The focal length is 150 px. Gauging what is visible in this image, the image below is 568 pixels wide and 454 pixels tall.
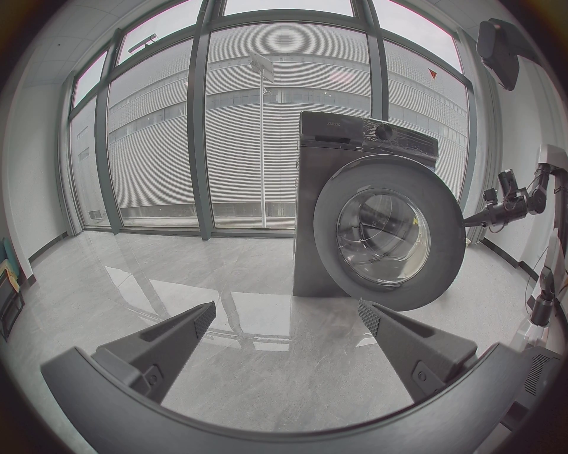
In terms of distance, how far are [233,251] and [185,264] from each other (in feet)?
1.23

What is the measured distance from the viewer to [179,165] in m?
1.19

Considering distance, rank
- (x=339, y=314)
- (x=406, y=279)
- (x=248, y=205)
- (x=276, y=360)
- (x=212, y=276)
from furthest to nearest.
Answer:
(x=248, y=205) > (x=212, y=276) > (x=339, y=314) > (x=276, y=360) > (x=406, y=279)

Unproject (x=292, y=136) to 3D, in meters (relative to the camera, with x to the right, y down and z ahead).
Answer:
(0.072, -0.717, 1.110)

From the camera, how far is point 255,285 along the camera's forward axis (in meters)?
0.86

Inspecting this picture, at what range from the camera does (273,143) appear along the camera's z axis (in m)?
1.14

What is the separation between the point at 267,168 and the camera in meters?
1.22

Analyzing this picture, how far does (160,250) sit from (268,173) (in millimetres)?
1180

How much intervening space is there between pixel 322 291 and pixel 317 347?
0.28 metres

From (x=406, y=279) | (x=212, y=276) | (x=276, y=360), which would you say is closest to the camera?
(x=406, y=279)

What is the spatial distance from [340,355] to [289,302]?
0.35 m

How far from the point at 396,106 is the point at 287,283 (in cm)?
158.4

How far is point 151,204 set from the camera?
4.470 ft

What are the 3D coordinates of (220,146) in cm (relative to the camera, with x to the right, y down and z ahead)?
(-52.5, -67.7, 115.0)

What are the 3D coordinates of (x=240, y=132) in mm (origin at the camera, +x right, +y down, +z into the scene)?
(-348, -766, 1104)

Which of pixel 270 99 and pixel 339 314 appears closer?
pixel 339 314

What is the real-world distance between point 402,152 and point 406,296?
1.618 ft

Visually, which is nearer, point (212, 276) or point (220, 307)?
point (220, 307)

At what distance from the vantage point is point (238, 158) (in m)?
1.20

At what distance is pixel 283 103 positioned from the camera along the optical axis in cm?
100.1

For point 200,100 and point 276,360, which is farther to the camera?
point 200,100

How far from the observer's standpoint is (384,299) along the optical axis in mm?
415

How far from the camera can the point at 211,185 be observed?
129.2cm
